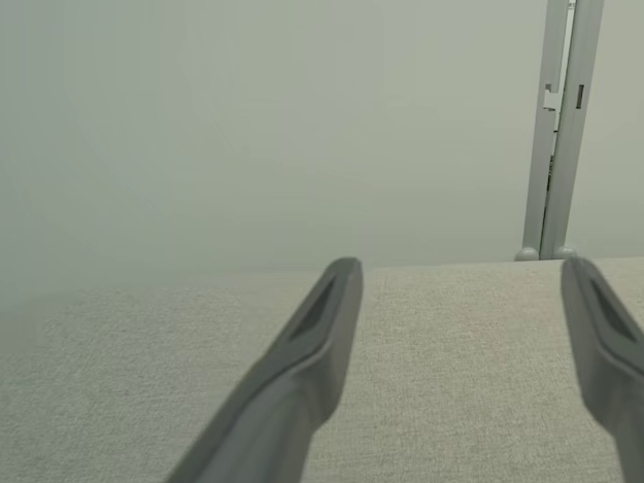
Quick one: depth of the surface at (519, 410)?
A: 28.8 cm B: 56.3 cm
A
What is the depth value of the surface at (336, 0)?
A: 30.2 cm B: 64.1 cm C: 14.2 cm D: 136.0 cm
B
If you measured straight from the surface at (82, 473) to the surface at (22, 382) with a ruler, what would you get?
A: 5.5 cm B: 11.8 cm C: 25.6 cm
B
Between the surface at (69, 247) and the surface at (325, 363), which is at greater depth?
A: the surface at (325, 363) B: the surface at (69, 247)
B
